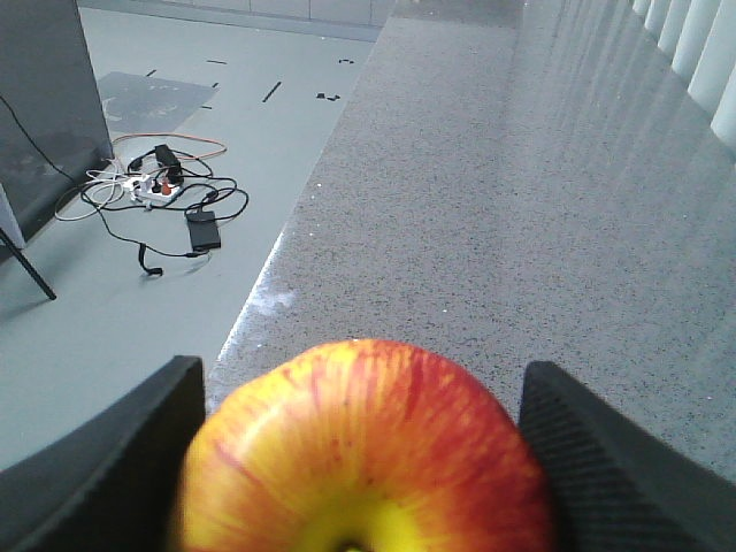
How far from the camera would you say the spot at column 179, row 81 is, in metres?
approx. 3.172 metres
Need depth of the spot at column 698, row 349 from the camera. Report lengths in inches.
approx. 23.9 inches
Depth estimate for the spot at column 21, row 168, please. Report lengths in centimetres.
approx. 197.1 centimetres
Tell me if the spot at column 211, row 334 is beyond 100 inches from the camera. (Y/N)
N
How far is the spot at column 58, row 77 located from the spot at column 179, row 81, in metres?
approx. 1.177 metres
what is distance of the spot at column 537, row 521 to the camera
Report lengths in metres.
approx. 0.099 metres
